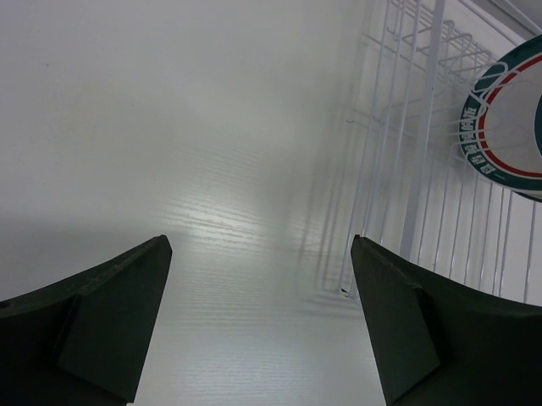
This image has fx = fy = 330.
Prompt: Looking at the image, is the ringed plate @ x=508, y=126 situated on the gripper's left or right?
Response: Right

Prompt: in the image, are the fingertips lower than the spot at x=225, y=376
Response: No

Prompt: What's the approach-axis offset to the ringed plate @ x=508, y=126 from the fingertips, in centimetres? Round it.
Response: 25cm

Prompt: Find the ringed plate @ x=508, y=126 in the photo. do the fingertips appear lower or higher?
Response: Lower

